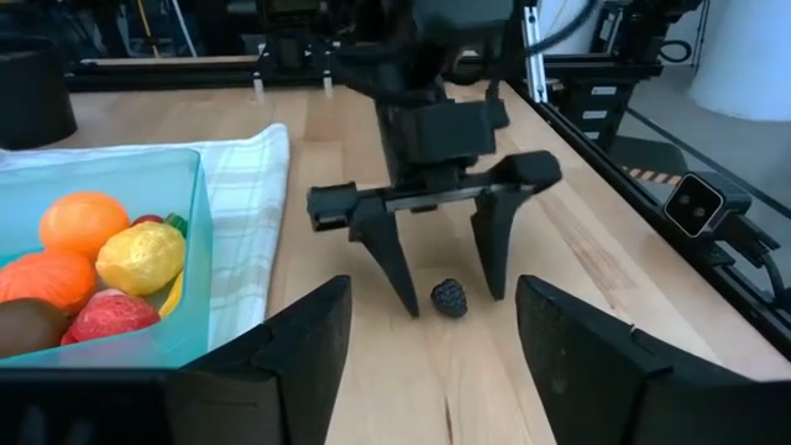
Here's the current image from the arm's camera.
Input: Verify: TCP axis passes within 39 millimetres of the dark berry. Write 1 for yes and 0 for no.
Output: 0
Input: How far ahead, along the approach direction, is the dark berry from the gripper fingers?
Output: ~148 millimetres
